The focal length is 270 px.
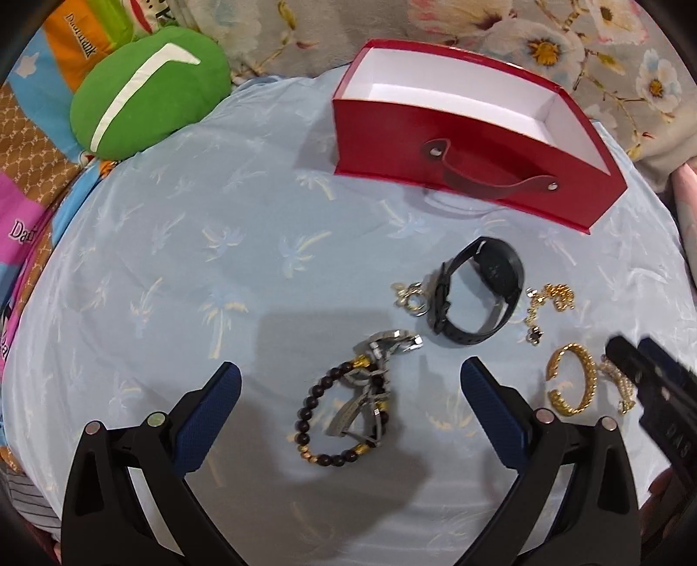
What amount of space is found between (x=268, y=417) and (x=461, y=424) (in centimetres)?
12.4

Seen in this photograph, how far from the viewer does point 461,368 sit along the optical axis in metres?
0.110

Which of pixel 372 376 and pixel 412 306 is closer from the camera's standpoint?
pixel 372 376

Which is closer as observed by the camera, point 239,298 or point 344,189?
point 239,298

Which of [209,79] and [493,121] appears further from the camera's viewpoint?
[209,79]

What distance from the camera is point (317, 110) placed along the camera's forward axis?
35.1 centimetres

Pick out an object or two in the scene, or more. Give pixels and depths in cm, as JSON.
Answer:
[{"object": "pale blue palm-print cloth", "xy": [174, 270], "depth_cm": 21.0}, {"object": "empty red box", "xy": [471, 144], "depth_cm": 19.8}]

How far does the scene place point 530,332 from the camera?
0.175 m

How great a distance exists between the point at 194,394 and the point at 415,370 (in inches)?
5.26

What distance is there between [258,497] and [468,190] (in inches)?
11.12

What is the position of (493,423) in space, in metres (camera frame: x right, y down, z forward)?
(0.051, 0.049, 0.074)

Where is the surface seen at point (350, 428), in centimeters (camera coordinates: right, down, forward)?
(0.1, 9.0, 14.8)

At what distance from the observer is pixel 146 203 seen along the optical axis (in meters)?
0.266

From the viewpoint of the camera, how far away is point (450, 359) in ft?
0.554

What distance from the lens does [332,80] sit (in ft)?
1.243

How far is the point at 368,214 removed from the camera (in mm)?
238

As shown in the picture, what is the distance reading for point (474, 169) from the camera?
0.220m

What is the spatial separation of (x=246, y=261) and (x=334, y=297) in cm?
8.2
